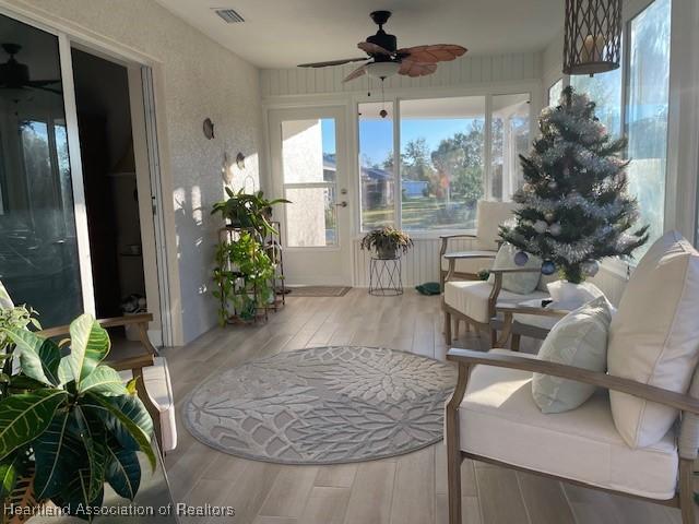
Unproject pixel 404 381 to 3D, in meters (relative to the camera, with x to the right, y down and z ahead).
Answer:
(0.33, 0.72, 3.24)

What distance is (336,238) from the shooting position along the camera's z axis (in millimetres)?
6395

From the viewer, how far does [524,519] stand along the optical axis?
1.92 meters

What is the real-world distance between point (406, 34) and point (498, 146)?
6.00ft

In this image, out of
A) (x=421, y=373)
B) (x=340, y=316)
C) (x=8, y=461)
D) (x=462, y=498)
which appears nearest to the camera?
(x=8, y=461)

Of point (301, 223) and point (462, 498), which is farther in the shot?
point (301, 223)

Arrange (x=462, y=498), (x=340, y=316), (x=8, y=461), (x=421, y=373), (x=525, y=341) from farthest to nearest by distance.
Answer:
(x=340, y=316) > (x=525, y=341) > (x=421, y=373) > (x=462, y=498) > (x=8, y=461)

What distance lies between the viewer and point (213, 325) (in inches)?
186

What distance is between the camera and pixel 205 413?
2.89 meters

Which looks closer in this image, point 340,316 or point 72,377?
point 72,377

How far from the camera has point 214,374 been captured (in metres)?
3.49

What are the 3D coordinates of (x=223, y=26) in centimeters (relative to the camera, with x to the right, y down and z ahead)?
(-102, -191, 435)

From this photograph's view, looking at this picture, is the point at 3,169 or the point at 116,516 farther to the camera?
the point at 3,169

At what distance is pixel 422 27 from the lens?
177 inches

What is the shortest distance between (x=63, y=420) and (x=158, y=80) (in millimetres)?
3228

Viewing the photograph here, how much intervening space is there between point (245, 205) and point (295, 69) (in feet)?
6.84

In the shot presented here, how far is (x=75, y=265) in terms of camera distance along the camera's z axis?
3.12 m

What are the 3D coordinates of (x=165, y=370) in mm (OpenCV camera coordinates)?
(-834, 493, 2432)

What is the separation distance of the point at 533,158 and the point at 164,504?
2541mm

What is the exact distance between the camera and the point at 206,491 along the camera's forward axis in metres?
2.16

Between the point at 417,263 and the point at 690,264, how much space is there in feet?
15.5

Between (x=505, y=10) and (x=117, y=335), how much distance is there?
13.3ft

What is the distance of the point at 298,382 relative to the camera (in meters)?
3.28
